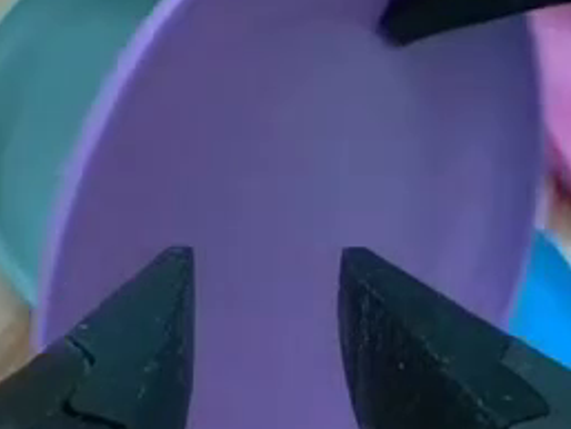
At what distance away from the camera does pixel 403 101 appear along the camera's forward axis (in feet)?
0.763

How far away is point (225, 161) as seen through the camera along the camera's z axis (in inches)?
7.45

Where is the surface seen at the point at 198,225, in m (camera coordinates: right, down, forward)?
(-0.023, 0.003, 0.187)

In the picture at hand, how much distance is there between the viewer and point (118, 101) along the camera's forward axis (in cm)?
15.0

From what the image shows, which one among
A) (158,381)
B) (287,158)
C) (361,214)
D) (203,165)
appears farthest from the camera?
(361,214)

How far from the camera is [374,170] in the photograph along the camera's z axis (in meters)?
0.233

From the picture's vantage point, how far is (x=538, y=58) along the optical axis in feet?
0.804

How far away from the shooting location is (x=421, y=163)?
245mm

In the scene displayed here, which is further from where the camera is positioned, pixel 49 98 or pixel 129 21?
pixel 129 21

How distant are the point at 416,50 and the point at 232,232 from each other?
0.085 meters

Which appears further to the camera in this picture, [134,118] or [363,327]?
[134,118]

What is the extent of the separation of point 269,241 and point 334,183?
0.097 ft

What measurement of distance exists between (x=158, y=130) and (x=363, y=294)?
3.54 inches

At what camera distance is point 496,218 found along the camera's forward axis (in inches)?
10.26

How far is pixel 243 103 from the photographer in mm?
189

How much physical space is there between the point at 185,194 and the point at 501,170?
0.126 meters

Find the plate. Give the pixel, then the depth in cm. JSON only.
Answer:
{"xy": [318, 172], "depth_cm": 21.6}

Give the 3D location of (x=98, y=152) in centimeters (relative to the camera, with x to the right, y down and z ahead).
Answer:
(-4.0, -1.3, 15.0)
